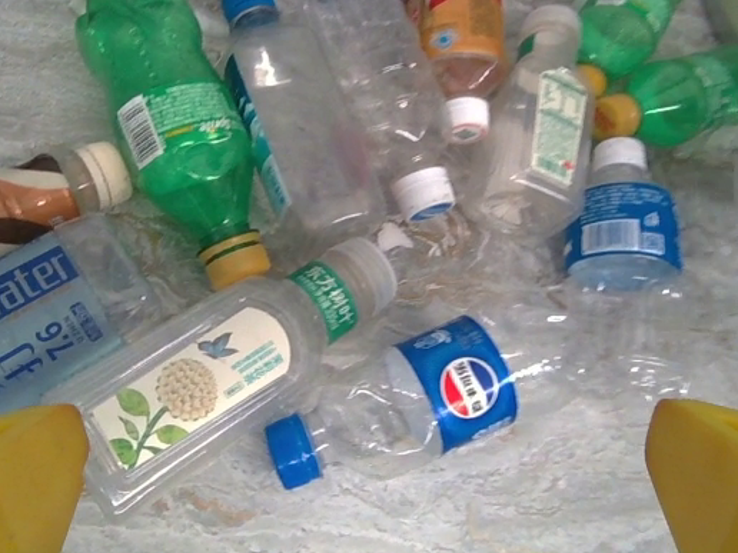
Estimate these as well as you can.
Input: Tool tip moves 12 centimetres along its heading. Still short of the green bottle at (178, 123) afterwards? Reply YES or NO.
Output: YES
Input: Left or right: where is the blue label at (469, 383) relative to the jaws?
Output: right
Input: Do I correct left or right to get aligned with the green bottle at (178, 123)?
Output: left
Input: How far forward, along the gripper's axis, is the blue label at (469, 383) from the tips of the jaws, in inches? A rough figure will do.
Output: 5 inches
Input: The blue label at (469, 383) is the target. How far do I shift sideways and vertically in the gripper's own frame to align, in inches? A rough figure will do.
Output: right 2 inches, then down 4 inches
